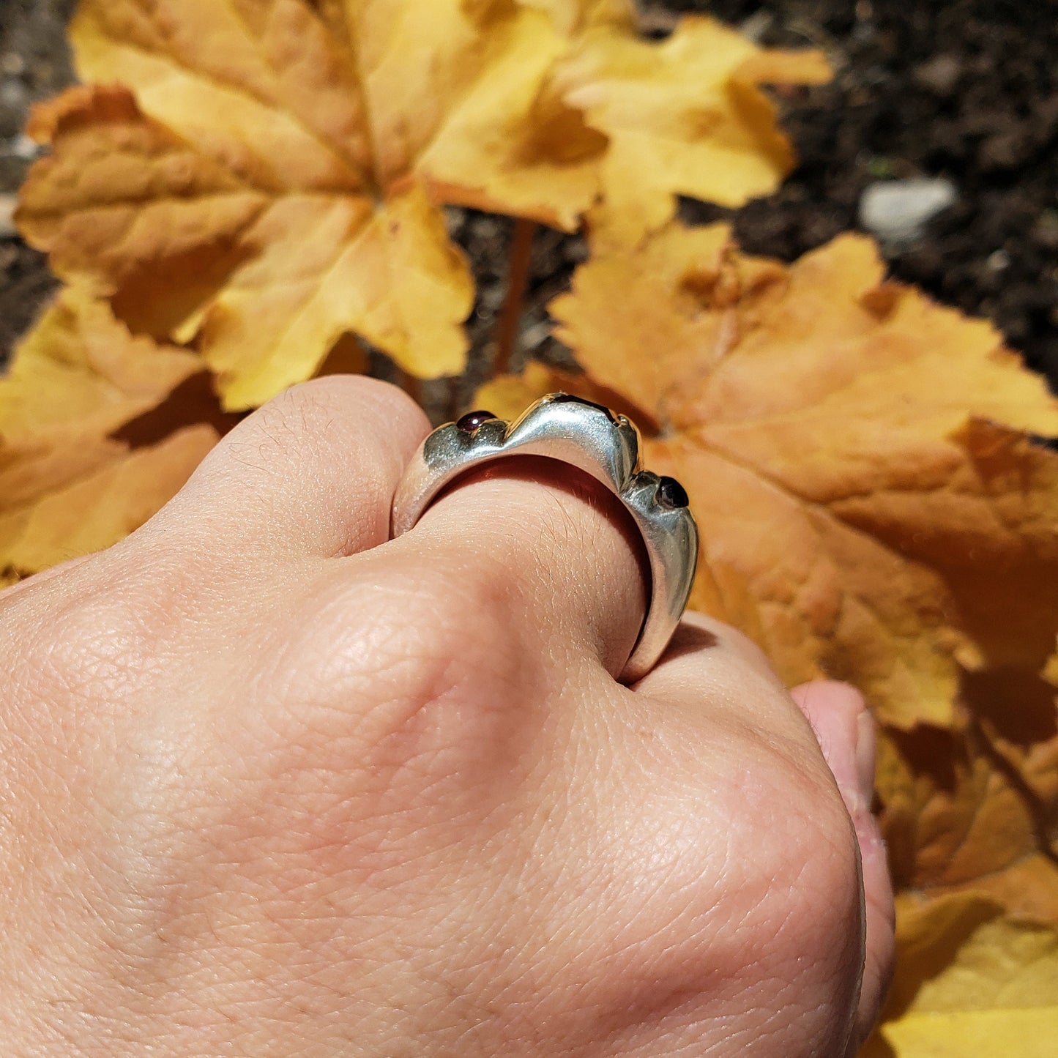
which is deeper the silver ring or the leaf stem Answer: leaf stem
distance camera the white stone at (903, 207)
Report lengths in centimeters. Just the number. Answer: 23.8
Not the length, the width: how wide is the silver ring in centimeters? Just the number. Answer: 2.2
